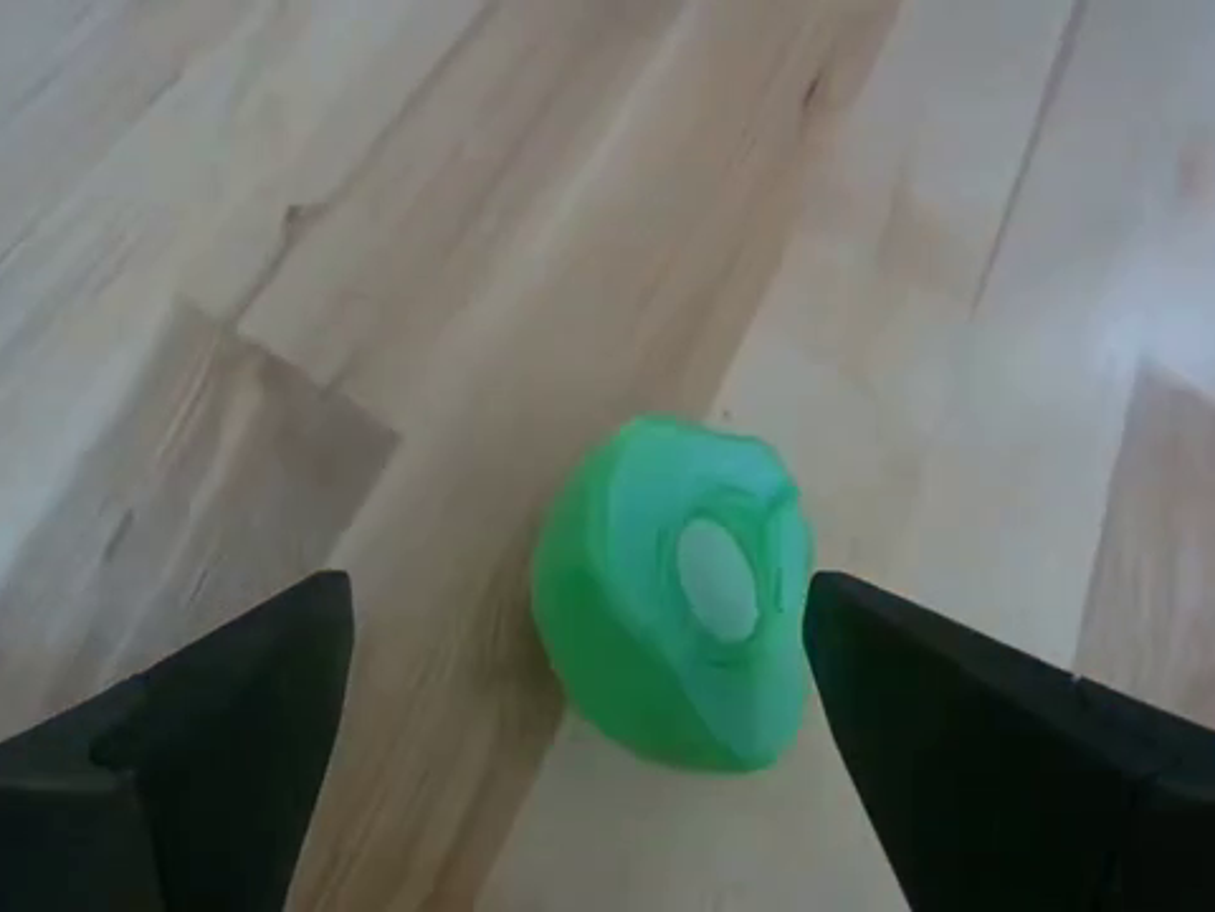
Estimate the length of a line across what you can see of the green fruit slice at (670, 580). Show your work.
True size: about 5.2 cm
Edges: (666, 762), (674, 418)
Apparent size = sqrt((674 - 666)^2 + (762 - 418)^2) = 344 px
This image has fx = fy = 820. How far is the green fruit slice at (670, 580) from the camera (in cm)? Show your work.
Depth = focal length * true size / apparent size = 820 * 5.2 / 344 = 12.4 cm
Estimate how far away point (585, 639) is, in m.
0.118
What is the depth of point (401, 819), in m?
0.117
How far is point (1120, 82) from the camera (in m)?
0.218
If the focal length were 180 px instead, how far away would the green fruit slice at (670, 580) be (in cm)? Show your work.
Depth = focal length * true size / apparent size = 180 * 5.2 / 344 = 2.7 cm
